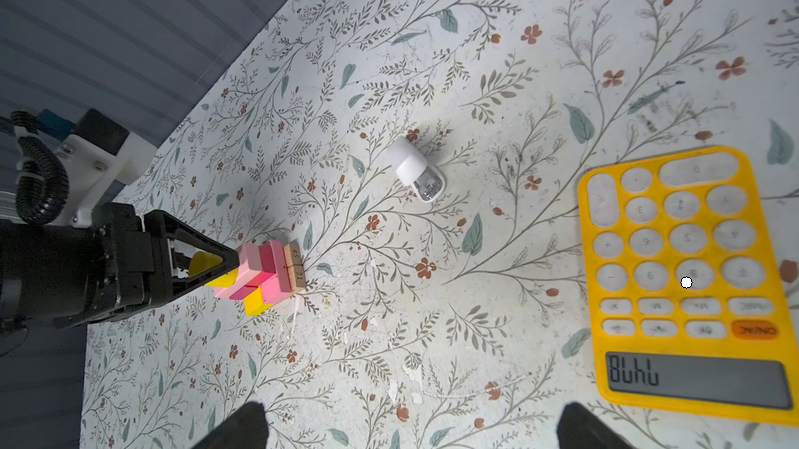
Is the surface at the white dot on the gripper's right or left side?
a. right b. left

a

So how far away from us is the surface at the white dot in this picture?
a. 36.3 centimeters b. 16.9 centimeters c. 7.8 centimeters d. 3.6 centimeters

b

